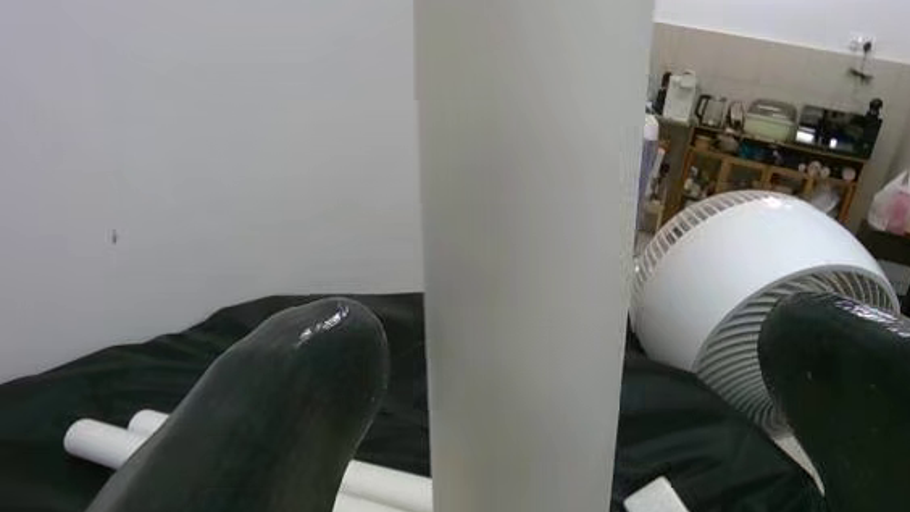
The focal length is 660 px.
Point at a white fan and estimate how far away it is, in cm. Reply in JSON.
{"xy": [733, 264], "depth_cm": 69.4}
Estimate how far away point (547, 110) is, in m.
0.082
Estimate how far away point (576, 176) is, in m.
0.086
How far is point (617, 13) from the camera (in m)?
0.080
